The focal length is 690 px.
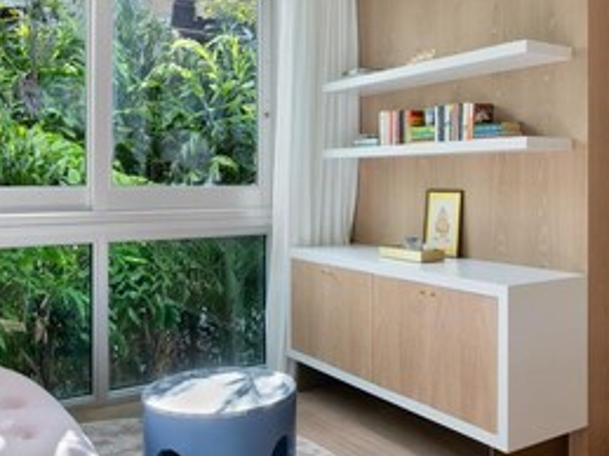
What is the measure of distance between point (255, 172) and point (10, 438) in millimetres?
2223

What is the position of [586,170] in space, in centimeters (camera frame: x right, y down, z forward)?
(123, -25, 289)

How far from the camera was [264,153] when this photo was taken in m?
4.29

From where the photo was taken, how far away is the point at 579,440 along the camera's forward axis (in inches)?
119

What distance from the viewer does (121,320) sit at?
157 inches

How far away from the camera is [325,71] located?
14.0 ft

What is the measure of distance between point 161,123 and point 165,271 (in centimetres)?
84

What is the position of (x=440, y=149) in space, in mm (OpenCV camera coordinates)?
(676, -389, 3330)

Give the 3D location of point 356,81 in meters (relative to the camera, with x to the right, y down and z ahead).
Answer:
(0.31, -0.85, 3.94)

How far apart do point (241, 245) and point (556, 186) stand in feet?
6.49

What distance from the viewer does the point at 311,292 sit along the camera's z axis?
13.0ft

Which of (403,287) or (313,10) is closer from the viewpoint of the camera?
(403,287)

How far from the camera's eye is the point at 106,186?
12.6 ft

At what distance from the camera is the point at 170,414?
8.10ft

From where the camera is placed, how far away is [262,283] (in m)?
4.35

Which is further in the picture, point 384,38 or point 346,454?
point 384,38

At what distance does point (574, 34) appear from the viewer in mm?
2927

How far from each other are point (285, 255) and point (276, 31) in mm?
1376

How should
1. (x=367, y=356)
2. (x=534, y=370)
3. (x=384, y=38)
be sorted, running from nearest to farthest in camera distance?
(x=534, y=370), (x=367, y=356), (x=384, y=38)

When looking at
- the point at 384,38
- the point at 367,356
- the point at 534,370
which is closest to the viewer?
the point at 534,370

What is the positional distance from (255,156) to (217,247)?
23.7 inches

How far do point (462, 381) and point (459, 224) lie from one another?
975 mm
